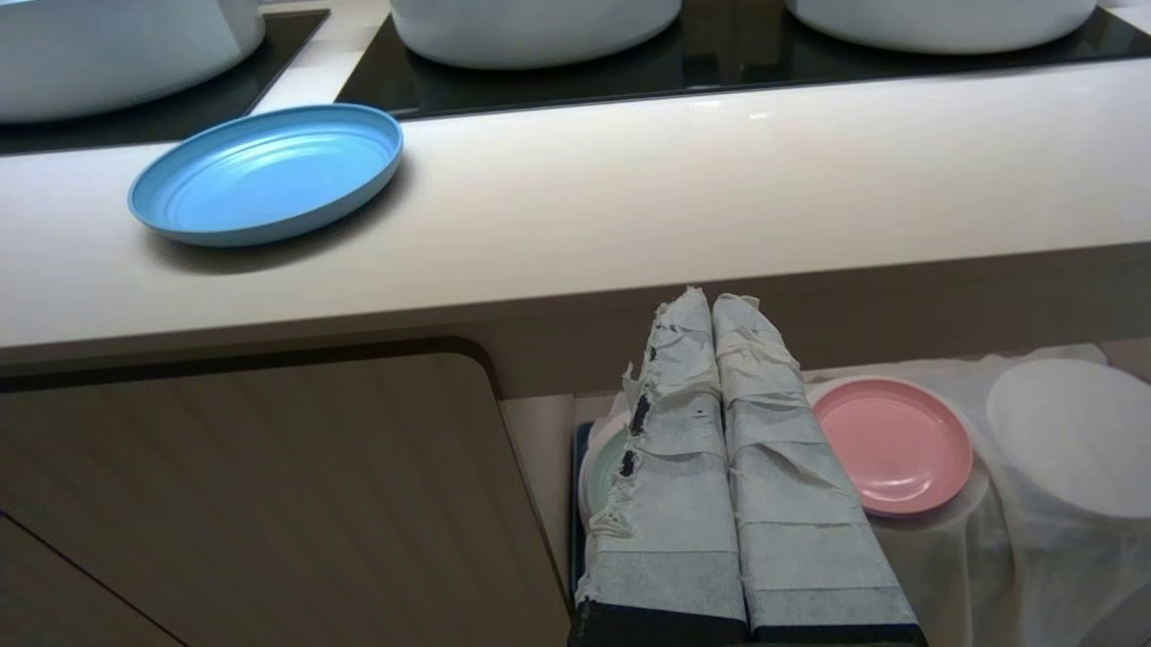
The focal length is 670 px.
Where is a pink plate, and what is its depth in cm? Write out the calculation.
Pixel: (896, 434)
Edges: (865, 377), (935, 507)
Size in the image = √((935 - 865)² + (507 - 377)²) = 148 px
Real size ≈ 18.8 cm
Distance = focal length · real size / size in the image = 670 · 18.8 / 148 = 85.1 cm
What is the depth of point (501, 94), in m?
0.624
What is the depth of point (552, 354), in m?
0.445
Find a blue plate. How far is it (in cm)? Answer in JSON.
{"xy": [288, 167], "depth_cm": 53.5}
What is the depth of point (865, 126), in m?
0.545
